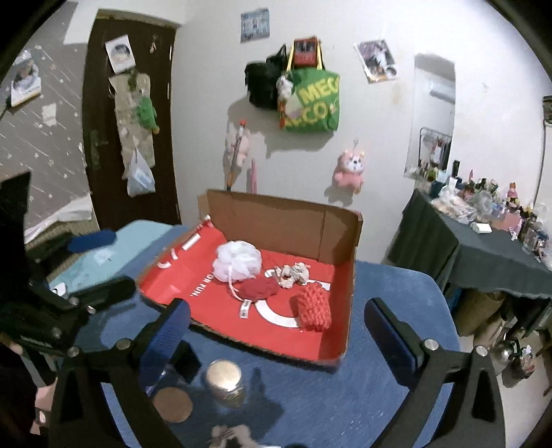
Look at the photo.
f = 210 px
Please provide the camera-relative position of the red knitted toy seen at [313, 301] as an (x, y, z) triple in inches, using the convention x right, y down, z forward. [2.2, 3.8, 12.4]
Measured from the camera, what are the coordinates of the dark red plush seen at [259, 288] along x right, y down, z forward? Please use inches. [-1.2, 3.4, 14.3]
